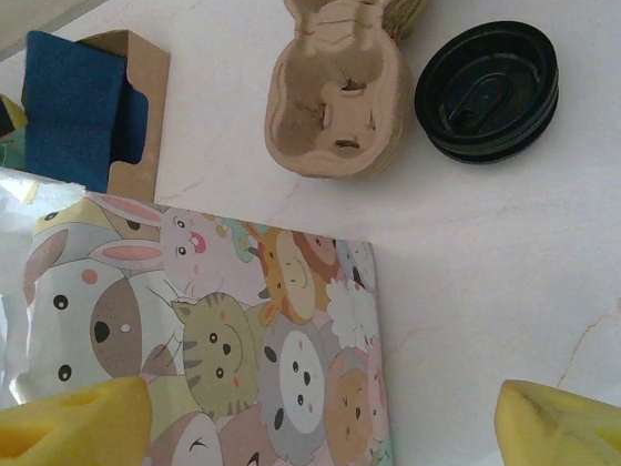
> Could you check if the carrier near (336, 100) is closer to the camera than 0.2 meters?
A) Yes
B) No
B
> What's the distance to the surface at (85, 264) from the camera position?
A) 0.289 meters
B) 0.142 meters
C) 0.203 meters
B
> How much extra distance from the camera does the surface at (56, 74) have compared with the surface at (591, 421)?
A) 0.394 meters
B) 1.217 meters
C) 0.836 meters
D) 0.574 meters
A
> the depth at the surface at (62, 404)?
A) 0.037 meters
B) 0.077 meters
B
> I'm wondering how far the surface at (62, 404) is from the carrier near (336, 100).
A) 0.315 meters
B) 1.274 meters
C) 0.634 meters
A
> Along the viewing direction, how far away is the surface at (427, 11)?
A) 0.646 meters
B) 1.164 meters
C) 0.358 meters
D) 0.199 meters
C
